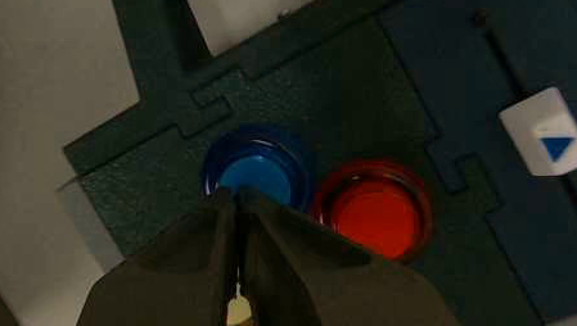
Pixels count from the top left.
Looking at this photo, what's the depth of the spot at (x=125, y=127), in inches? Approximately 6.3 in
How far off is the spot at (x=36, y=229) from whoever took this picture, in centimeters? Approximately 26.6 cm
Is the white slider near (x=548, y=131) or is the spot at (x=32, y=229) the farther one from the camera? The spot at (x=32, y=229)
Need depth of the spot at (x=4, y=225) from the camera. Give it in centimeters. Approximately 26.6 cm
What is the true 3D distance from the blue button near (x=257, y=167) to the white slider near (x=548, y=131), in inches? Approximately 2.8 in
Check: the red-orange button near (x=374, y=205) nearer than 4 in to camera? Nope
